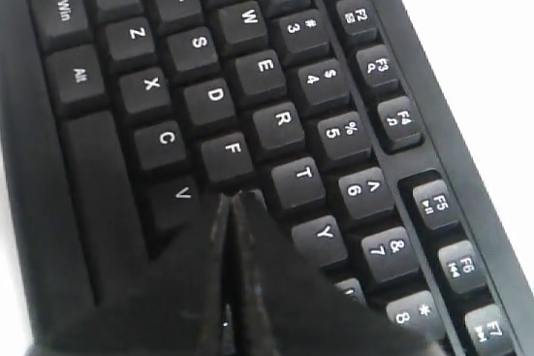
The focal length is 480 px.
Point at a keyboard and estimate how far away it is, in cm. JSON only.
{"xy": [183, 50], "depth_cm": 16.1}
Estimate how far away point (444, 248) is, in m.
0.146
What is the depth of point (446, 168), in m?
0.155
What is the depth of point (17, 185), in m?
0.154
